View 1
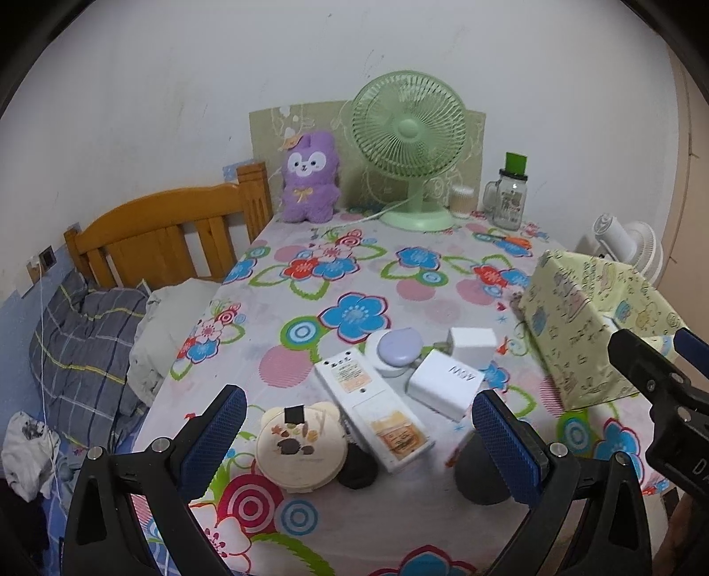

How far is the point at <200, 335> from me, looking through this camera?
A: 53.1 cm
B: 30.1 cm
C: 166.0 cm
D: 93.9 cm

B

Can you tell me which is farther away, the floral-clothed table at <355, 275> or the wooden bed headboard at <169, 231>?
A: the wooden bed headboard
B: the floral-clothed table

A

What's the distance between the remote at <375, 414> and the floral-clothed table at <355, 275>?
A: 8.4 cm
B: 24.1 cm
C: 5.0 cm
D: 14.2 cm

B

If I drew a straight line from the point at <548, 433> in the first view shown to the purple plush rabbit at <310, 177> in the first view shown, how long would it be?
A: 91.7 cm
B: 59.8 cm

B

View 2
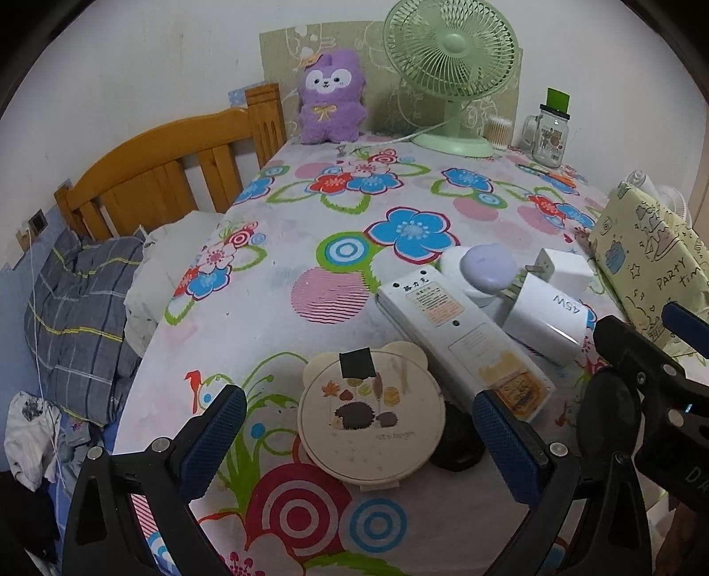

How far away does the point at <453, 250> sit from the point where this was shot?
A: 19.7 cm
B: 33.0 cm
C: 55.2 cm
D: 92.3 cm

A

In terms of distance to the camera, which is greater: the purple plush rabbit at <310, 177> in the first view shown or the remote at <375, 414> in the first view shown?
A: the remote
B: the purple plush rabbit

B

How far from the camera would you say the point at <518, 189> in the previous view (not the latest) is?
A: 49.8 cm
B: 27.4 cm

A

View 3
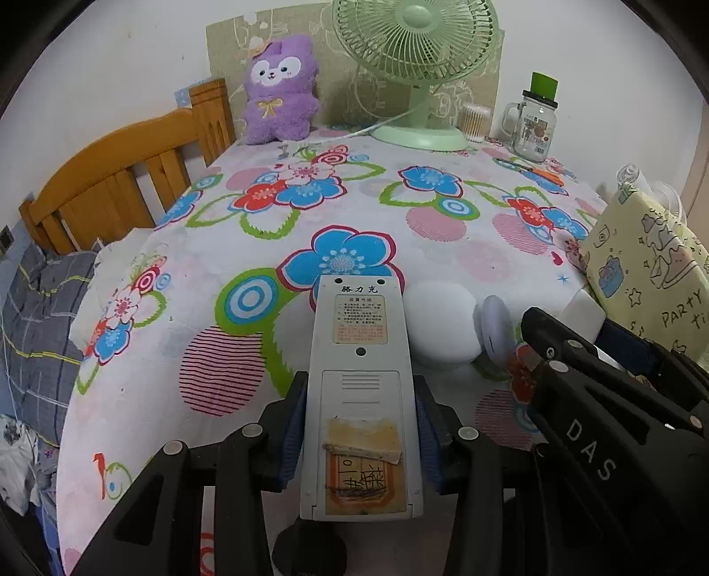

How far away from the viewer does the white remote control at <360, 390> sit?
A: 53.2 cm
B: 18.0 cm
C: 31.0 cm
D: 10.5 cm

D

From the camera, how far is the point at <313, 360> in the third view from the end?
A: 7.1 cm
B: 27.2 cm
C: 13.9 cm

B

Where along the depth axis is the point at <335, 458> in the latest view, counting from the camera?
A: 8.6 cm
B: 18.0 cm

A

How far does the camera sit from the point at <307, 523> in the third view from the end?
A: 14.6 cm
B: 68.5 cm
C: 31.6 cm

A

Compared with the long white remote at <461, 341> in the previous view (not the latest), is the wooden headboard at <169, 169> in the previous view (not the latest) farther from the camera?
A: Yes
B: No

A

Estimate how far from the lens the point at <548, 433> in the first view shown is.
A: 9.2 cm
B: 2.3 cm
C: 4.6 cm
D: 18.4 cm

D

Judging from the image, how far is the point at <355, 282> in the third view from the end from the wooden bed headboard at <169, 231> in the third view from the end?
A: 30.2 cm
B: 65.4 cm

B

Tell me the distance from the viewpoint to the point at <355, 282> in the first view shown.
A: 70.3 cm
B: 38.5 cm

B

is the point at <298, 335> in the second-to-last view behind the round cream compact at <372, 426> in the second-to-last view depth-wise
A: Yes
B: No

A

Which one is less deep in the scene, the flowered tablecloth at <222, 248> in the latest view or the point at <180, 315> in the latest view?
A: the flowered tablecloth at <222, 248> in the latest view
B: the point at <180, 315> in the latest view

B

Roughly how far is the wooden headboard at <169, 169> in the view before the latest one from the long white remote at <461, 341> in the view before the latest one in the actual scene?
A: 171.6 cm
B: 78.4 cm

B

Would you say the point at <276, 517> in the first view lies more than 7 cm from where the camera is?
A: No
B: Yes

B

